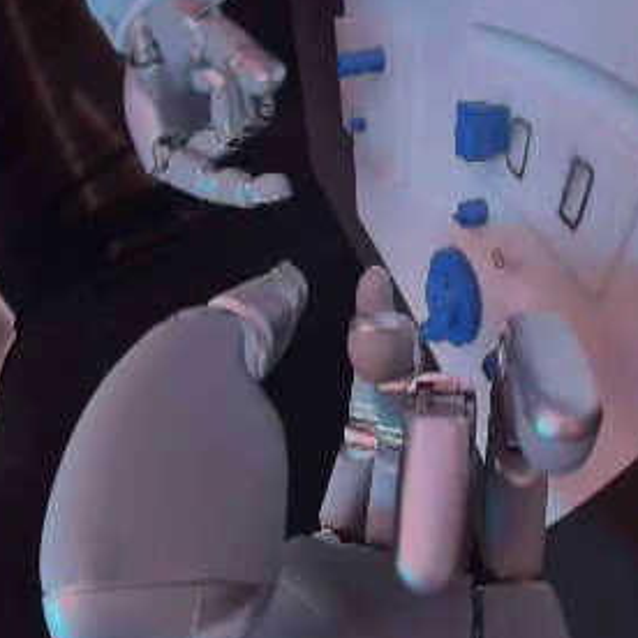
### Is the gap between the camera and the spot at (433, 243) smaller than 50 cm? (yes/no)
yes

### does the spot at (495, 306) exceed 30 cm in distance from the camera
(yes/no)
no

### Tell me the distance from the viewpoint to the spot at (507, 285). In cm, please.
17.2 cm

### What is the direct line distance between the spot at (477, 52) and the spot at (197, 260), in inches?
38.1 in

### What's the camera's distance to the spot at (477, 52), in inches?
5.3 in

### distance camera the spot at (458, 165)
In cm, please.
18.9 cm

